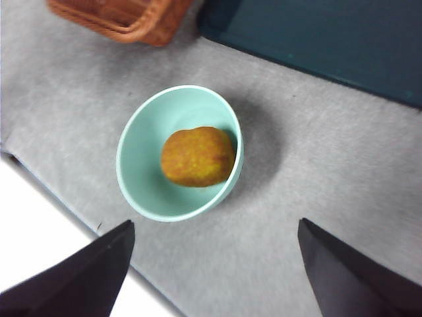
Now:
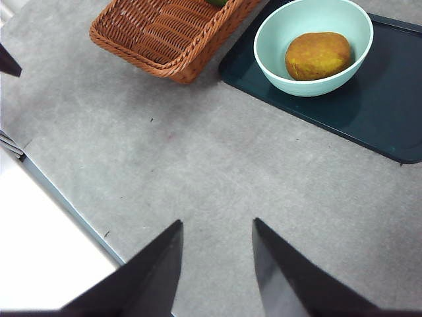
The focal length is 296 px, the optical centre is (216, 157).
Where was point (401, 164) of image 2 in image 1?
[421, 112]
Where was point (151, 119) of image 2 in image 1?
[130, 93]
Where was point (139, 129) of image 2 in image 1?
[118, 106]
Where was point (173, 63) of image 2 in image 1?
[138, 23]
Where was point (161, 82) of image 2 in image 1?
[134, 47]
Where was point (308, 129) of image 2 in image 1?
[306, 82]
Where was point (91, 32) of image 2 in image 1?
[48, 1]
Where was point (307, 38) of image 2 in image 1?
moved
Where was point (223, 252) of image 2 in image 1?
[222, 235]
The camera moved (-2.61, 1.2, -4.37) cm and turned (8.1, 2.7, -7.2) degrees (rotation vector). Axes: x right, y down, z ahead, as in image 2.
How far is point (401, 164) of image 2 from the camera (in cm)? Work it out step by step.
In image 1: (421, 112)
Lens distortion: small
Corrected for the turn = (421, 112) rotated by (-8.1, -2.7, 7.2) degrees = (401, 179)
Parallax in y = 179 - 164 = 15 px
Pixels from centre = 179 - 157 = 22 px
Depth = (focal length * move down - pixels from centre * move ahead) / parallax = (296 * 1.2 - 22 * (-4.37)) / 15 = (355.2 - (-96.14)) / 15 = 451.34 / 15 = 30.1 cm
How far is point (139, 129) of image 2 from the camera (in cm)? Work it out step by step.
In image 1: (118, 106)
Lens distortion: small
Corrected for the turn = (118, 106) rotated by (-8.1, -2.7, 7.2) degrees = (109, 135)
Parallax in x = 109 - 139 = -30 px
Pixels from centre = 109 - 216 = -107 px
Depth = (focal length * move right - pixels from centre * move ahead) / parallax = (296 * (-2.61) - (-107) * (-4.37)) / (-30) = (-772.56 - 467.59) / (-30) = -1240.15 / (-30) = 41.3 cm
